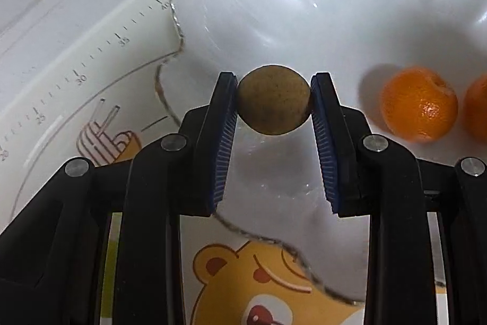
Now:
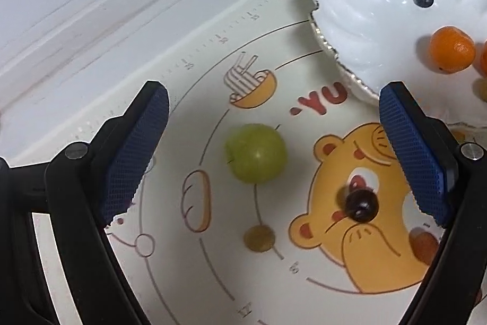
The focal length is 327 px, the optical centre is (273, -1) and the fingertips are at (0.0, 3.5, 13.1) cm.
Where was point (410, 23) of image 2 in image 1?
[351, 47]
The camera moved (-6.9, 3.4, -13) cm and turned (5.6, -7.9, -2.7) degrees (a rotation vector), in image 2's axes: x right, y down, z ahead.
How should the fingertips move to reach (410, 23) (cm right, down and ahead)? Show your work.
Match in image 1: (351, 47)
Lens distortion: small
Corrected for the turn = (351, 47) rotated by (-5.6, 7.9, 2.7) degrees = (399, 88)
Shift in y = 88 − 23 = 65 px
Pixels from centre = 88 − (-1) = 89 px
Depth = (focal length × move down − pixels from centre × move ahead) / shift = (327 × 3.4 − 89 × (-13)) / 65 = (1111.8 − (-1157)) / 65 = 2268.8 / 65 = 34.9 cm
Right of the camera ≈ 15.6 cm
Down from the camera ≈ 2.7 cm
From the fingertips = (right, down, depth) − fingertips = (15.6, 2.7, 34.9) − (0.0, 3.5, 13.1) = (15.6, -0.8, 21.8) cm
Between the fingers? no
